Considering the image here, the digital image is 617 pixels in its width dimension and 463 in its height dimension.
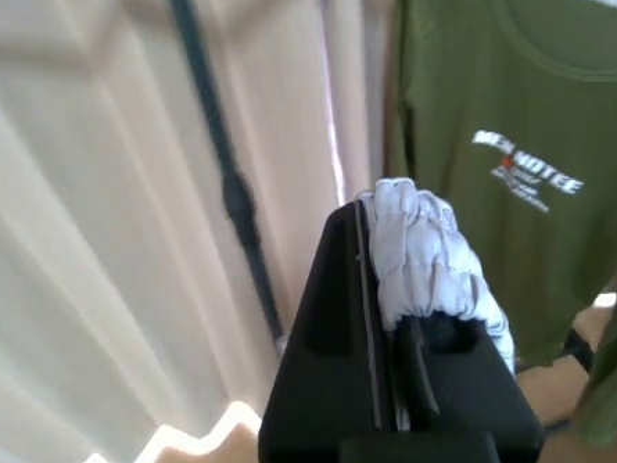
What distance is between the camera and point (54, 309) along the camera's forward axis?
2.596 ft

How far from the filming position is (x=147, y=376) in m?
0.944

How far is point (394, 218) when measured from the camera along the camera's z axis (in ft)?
0.361

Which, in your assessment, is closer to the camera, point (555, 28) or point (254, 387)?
point (555, 28)

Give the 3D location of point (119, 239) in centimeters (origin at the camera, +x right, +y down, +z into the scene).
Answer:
(-28.3, 1.1, 70.2)

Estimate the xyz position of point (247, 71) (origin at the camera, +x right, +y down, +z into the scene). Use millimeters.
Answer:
(-81, -214, 613)

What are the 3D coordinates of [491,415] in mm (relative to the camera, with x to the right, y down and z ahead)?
(29, 29, 70)

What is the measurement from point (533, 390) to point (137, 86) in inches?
42.69

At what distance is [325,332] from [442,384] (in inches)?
0.96

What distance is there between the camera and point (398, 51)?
59.8 centimetres

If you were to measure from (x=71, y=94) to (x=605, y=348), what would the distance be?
752 mm

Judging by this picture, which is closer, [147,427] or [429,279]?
[429,279]

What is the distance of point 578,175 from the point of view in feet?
1.620

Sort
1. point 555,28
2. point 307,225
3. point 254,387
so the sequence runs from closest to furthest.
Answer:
point 555,28
point 307,225
point 254,387

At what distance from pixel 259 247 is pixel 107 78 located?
28.7cm

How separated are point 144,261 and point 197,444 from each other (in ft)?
2.017

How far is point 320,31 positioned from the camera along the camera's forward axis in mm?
546

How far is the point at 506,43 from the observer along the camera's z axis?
18.88 inches

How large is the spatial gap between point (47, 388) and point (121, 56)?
0.663 m

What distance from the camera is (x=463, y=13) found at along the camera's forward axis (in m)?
0.496

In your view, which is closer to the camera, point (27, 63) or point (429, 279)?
point (429, 279)

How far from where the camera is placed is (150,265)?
766mm

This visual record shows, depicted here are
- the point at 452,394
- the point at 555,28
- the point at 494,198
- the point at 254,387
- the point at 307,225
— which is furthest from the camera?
the point at 254,387
